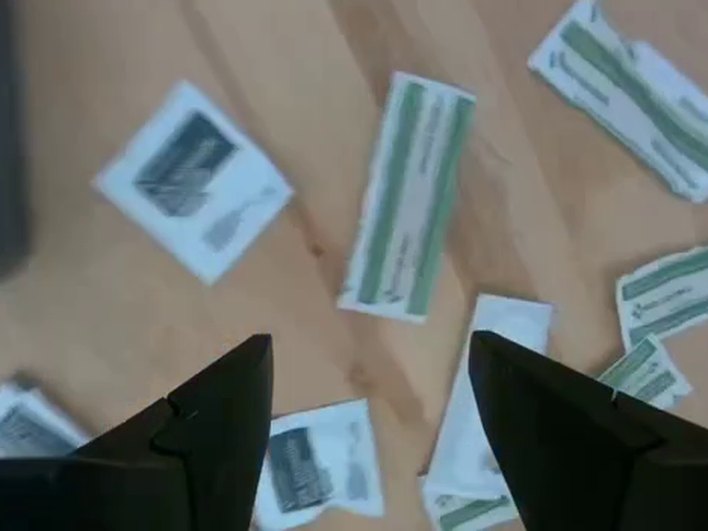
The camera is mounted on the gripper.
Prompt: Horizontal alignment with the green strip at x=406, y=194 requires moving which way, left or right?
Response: Right

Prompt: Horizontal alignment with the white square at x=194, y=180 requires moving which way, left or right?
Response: Left

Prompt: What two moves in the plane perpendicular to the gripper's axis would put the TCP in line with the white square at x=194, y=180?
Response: Left 5.8 cm, up 2.2 cm

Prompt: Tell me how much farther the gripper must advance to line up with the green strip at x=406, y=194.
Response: Approx. 8.8 cm

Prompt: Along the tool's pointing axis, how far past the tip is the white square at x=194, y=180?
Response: Approx. 8.4 cm

